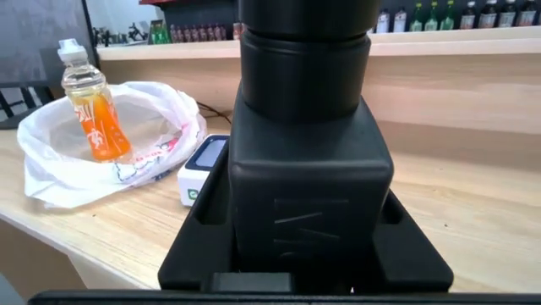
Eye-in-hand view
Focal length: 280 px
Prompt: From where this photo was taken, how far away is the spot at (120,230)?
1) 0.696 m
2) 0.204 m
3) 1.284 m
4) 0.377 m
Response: 4)

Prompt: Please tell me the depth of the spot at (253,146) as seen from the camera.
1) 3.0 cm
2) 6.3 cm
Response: 2)

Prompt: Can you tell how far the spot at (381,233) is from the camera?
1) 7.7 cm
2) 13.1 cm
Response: 1)

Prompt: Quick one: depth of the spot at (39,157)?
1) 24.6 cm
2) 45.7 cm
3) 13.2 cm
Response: 2)

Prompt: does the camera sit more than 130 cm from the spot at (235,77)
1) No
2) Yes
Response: 1)

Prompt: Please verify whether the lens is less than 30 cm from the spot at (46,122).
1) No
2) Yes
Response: 1)

